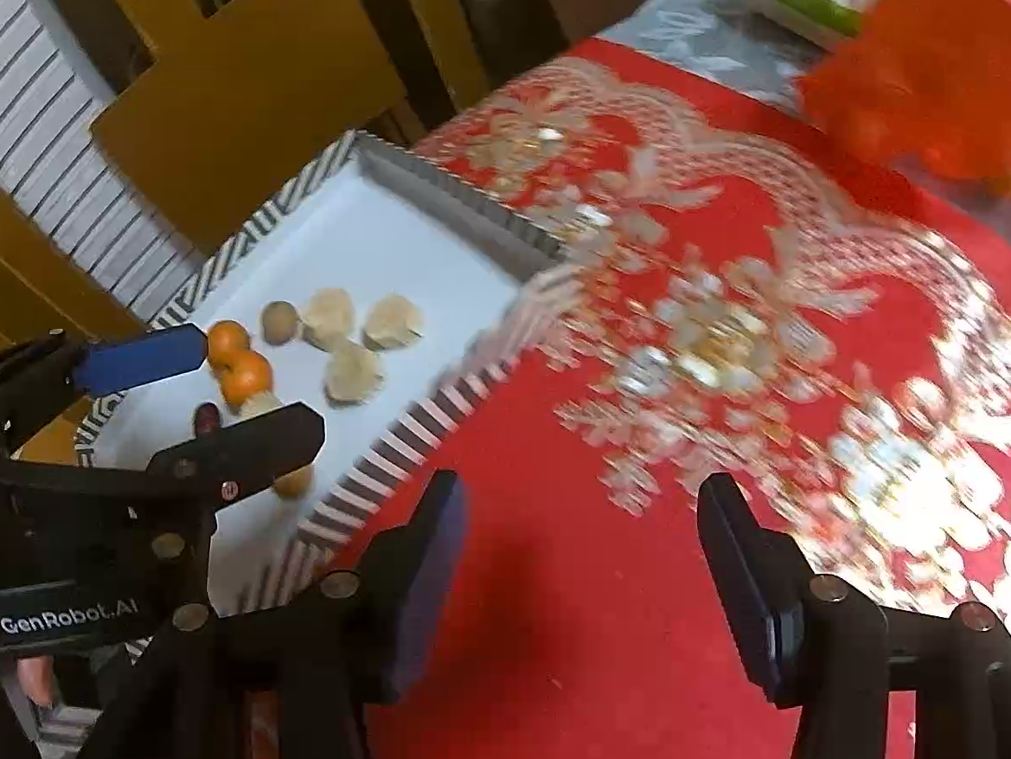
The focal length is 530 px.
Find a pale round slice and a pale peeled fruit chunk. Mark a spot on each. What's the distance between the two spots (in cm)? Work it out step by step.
Pale round slice: pixel (326, 319), depth ≈ 27.7 cm
Pale peeled fruit chunk: pixel (393, 323), depth ≈ 26.5 cm
Gap in the image plane ≈ 4.7 cm
Depth gap = 27.7 - 26.5 = 1.2 cm
Distance = √(gap in the image plane² + depth gap²) = √(4.7² + 1.2²) = 4.9 cm
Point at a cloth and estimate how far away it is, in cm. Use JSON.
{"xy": [907, 402], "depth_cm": 20.9}
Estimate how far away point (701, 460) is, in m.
0.218
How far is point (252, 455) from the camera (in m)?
0.113
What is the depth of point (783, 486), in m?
0.205
